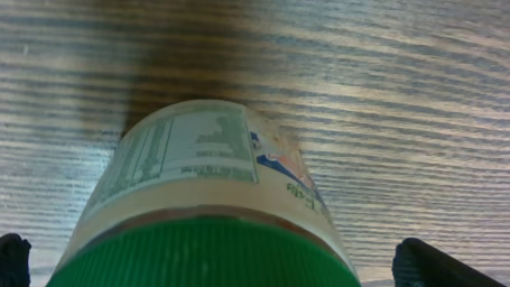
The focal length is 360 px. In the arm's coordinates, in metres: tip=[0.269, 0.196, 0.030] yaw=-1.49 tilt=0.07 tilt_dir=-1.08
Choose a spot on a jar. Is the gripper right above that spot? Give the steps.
Jar: at (202, 164)
Spot straight below the gripper: (214, 178)
Gap right in the image: about -0.004 m
Gap up in the image: about 0.030 m
Image right, in the arm's axes = (cos(yaw), sin(yaw)) = (cos(-1.49), sin(-1.49)) = (0.081, -0.997)
Image up, in the arm's axes = (-sin(yaw), cos(yaw)) = (0.997, 0.081)
Move = gap right * image right + gap up * image up = -0.004 * (0.081, -0.997) + 0.030 * (0.997, 0.081) = (0.030, 0.006) m
Goal = tip + move = (0.269, 0.196) + (0.030, 0.006) = (0.299, 0.202) m
Length of the move = sqrt(0.030^2 + 0.006^2) = 0.031 m
Lined up (within 0.02 m)? 0.031 >= 0.02, so no
